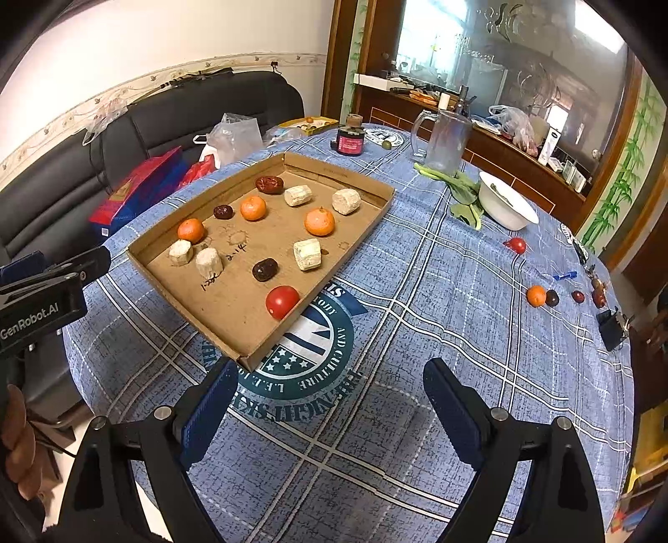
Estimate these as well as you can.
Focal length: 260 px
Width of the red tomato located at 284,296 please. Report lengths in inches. 1.2 in.
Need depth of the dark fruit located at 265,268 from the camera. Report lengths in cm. 24.6 cm.
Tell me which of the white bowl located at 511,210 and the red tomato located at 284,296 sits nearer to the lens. The red tomato.
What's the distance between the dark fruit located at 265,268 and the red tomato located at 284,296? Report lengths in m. 0.046 m.
